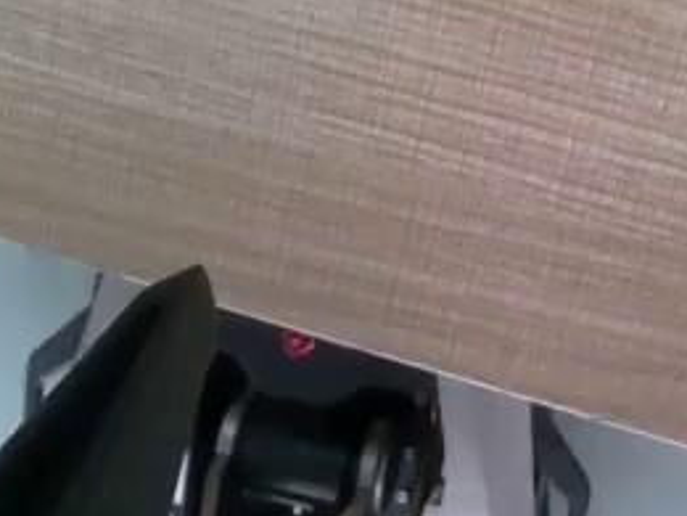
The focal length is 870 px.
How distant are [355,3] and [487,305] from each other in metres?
0.10

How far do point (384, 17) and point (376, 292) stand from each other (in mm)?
83

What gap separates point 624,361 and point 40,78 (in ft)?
0.68

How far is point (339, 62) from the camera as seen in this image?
273 mm

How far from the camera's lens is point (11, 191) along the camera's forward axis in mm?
309

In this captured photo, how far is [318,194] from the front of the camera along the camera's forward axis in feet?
0.91

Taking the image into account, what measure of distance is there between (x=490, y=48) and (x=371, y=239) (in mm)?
68

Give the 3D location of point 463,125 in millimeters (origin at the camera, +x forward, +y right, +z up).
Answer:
(263, 37, 40)

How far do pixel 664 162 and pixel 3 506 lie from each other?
0.691 ft

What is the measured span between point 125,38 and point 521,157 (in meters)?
0.13

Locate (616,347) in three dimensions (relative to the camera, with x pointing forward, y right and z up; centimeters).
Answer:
(25.3, 8.3, -2.7)

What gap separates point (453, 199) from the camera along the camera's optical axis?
265mm

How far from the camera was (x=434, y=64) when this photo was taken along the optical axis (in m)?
0.27

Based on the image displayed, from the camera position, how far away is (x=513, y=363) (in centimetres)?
26.2

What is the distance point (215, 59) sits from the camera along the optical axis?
0.28 m

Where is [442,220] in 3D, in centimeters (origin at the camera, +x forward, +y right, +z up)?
(26.7, 3.1, 1.1)

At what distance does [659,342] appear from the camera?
24.9cm

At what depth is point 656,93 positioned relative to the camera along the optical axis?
24.5 cm
